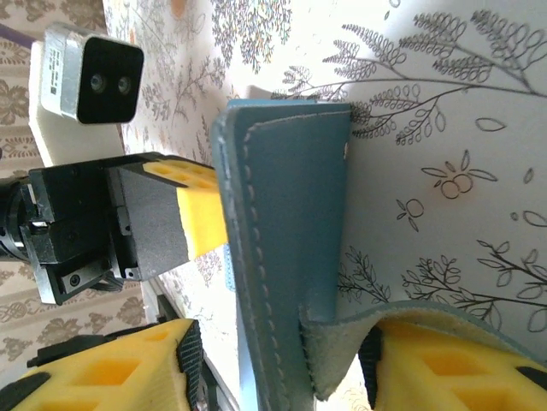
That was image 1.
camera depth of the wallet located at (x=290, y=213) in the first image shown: 8.0 cm
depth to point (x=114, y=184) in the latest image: 16.2 cm
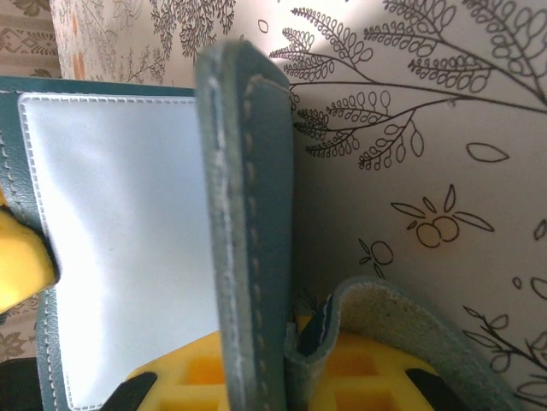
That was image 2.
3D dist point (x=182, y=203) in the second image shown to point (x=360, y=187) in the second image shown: 4.9 cm
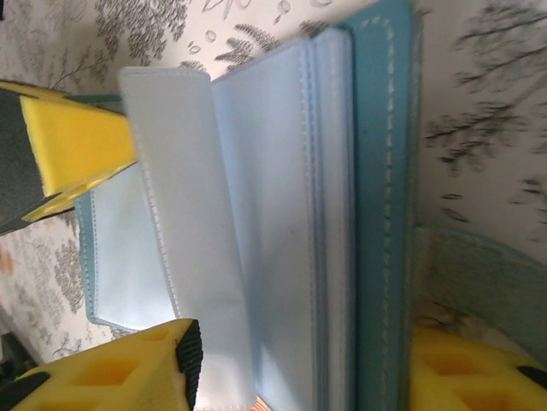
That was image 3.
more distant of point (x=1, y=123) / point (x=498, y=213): Point (x=1, y=123)
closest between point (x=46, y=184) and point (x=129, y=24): Point (x=46, y=184)
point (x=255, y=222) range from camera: 9.9 cm
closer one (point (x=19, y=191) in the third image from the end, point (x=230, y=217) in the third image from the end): Point (x=230, y=217) in the third image from the end
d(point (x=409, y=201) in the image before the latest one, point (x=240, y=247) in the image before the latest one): 4.0 cm
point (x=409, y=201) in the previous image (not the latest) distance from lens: 6.8 cm
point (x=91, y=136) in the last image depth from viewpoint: 12.2 cm
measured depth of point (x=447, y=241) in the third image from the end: 9.2 cm
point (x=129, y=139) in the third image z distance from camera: 13.0 cm
